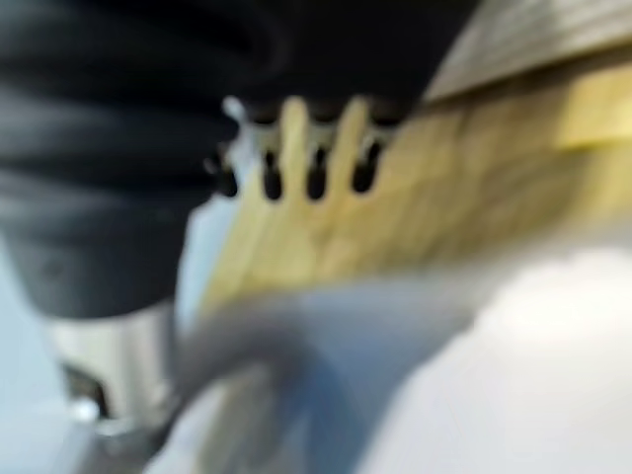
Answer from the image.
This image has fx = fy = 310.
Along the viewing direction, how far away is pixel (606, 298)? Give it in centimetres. Looks like 8.5 cm.
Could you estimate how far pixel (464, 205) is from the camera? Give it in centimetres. That's 14.1 cm.
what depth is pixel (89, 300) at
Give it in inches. I'd say 2.8 in.
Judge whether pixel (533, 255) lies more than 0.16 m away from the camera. No
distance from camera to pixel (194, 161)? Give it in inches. Its depth is about 2.6 in.
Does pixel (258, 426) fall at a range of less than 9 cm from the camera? No
